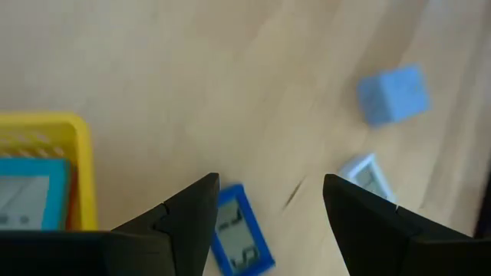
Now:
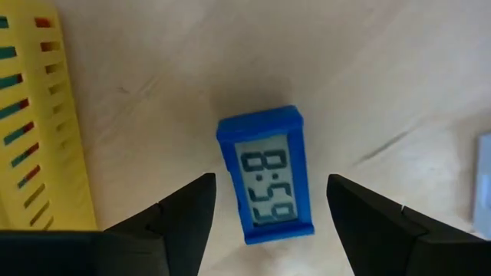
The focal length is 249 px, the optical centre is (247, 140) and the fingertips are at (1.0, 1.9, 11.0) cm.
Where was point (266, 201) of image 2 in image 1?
[237, 249]
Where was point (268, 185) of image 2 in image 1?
[235, 237]
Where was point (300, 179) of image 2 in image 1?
[253, 226]
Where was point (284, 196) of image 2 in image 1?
[247, 242]
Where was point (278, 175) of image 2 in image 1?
[238, 227]
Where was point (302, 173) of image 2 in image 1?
[253, 221]
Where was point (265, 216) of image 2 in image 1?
[239, 263]
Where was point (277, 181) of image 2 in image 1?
[239, 232]
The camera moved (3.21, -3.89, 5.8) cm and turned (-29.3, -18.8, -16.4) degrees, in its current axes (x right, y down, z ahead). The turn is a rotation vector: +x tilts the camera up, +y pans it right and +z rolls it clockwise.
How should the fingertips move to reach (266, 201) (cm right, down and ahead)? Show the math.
Same point in image 1: (237, 249)
Lens distortion: small
Corrected for the turn = (237, 249) rotated by (29.3, 18.8, 16.4) degrees = (307, 122)
Disparity in y = 122 − 201 = -79 px
Pixels from centre = 122 − 140 = -18 px
Depth = (focal length × move down − pixels from centre × move ahead) / disparity = (249 × (-3.89) − (-18) × 5.8) / (-79) = (-968.61 − (-104.4)) / (-79) = -864.21 / (-79) = 10.9 cm
Right of the camera = (x − centre x) × depth / focal length = (266 − 247) × 10.9 / 249 = 0.8 cm
Down from the camera = (y − centre y) × depth / focal length = (201 − 140) × 10.9 / 249 = 2.7 cm
From the fingertips = (right, down, depth) − fingertips = (0.8, 2.7, 10.9) − (1.0, 1.9, 11.0) = (-0.2, 0.8, -0.1) cm
Between the fingers? yes
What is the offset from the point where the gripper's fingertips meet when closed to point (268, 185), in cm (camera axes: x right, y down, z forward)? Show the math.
Same point in image 1: (235, 237)
Lens distortion: small
Corrected for the turn = (235, 237) rotated by (29.3, 18.8, 16.4) degrees = (309, 111)
Disparity in y = 111 − 185 = -74 px
Pixels from centre = 111 − 140 = -29 px
Depth = (focal length × move down − pixels from centre × move ahead) / disparity = (249 × (-3.89) − (-29) × 5.8) / (-74) = (-968.61 − (-168.2)) / (-74) = -800.41 / (-74) = 10.8 cm
Right of the camera = (x − centre x) × depth / focal length = (268 − 247) × 10.8 / 249 = 0.9 cm
Down from the camera = (y − centre y) × depth / focal length = (185 − 140) × 10.8 / 249 = 2.0 cm
From the fingertips = (right, down, depth) − fingertips = (0.9, 2.0, 10.8) − (1.0, 1.9, 11.0) = (-0.1, 0.1, -0.2) cm
Between the fingers? yes
